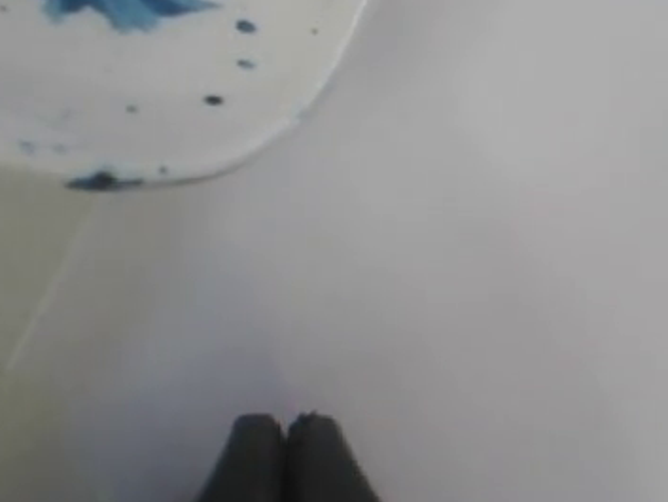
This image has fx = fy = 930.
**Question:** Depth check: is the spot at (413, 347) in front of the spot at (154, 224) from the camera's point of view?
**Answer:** no

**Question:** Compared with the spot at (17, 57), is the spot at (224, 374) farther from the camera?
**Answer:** yes

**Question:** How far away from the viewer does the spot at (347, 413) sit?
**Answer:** 14.1 centimetres

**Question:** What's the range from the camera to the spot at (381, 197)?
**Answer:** 15.4 centimetres

